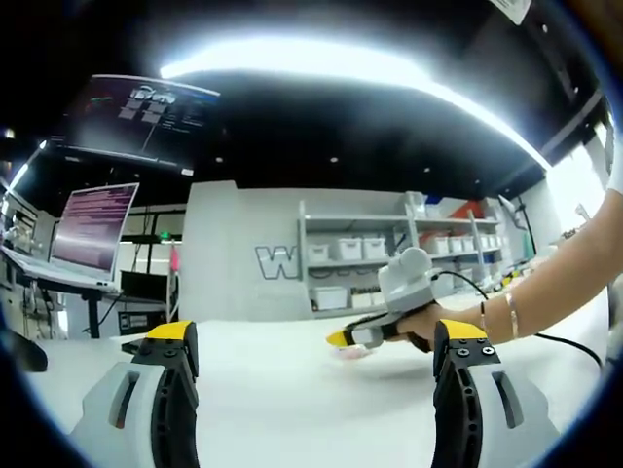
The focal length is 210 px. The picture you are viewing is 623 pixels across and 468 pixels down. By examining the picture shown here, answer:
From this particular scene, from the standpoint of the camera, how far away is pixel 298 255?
2.939 meters

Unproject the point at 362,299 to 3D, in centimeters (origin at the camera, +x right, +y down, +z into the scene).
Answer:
(59.7, 82.7, 243.3)

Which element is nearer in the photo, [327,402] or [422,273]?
[327,402]

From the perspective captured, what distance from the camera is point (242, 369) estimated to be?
283mm

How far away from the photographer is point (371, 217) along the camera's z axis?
103.59 inches

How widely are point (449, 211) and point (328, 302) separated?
11.117 ft

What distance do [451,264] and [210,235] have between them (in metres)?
3.990

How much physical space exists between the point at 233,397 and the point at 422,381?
230 mm

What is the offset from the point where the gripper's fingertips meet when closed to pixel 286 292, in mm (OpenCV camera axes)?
(-188, 359, 1245)

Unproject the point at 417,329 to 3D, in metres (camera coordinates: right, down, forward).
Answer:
(0.131, 0.123, 0.221)

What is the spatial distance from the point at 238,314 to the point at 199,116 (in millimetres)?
2523

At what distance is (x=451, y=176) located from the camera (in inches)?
123.70

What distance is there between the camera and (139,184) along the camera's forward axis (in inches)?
101.78

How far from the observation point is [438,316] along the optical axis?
211 mm

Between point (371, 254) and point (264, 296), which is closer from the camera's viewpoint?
point (264, 296)

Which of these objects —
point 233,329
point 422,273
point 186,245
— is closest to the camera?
point 422,273

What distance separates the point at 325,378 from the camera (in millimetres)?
246

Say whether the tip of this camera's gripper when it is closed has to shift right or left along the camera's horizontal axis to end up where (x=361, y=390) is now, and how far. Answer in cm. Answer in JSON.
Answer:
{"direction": "right", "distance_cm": 6.0}

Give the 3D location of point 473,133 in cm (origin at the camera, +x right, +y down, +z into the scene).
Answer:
(236.3, -148.3, 211.8)

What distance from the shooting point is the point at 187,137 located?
2035 millimetres

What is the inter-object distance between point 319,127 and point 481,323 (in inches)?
96.64

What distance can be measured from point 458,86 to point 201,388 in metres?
2.782

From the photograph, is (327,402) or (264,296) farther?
(264,296)

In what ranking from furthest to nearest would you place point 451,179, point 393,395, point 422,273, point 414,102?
point 451,179, point 414,102, point 422,273, point 393,395

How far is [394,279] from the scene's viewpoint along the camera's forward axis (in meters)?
0.246

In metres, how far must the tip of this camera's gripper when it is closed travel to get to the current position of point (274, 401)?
0.158

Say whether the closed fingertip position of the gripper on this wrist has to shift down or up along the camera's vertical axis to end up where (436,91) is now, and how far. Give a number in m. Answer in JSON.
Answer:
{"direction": "up", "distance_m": 1.447}
